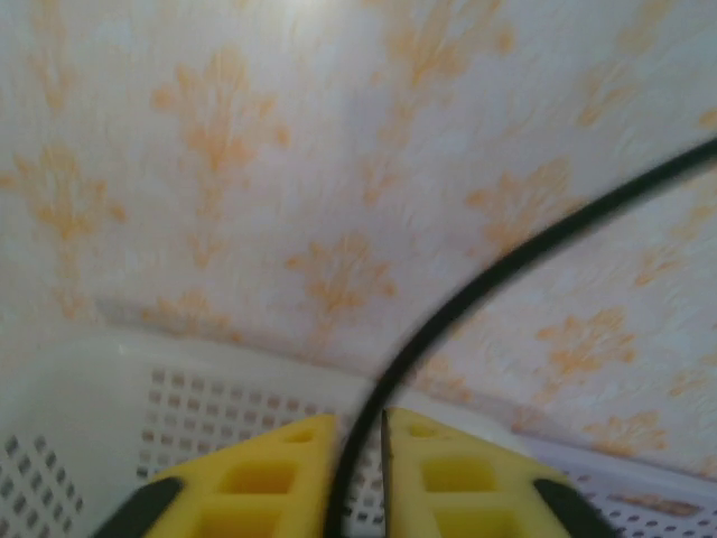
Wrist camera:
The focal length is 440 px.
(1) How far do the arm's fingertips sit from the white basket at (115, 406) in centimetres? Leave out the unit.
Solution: 19.0
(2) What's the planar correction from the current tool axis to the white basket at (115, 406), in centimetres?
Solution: 12.8 left / 9.3 down
